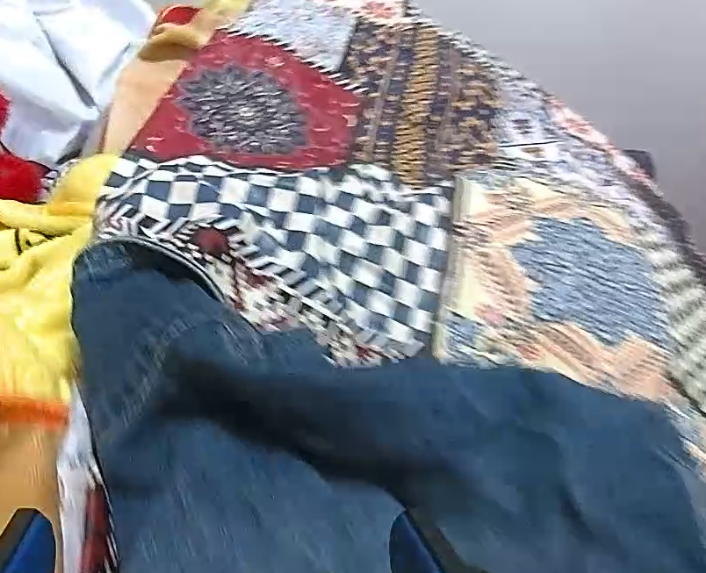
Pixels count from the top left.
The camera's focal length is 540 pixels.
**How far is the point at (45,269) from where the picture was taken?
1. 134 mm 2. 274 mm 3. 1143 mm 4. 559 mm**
2.

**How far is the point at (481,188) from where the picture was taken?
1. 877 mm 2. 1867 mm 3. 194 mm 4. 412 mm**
4.

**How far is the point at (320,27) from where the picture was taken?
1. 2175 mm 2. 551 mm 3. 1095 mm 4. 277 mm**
2.

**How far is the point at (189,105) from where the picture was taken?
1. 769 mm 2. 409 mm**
2.

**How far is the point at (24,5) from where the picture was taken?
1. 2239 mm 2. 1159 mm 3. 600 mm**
3.

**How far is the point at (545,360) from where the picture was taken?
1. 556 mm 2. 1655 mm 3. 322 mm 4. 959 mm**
3.

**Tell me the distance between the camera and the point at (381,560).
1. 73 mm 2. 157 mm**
2.

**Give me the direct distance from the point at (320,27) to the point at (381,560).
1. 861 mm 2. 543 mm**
2.

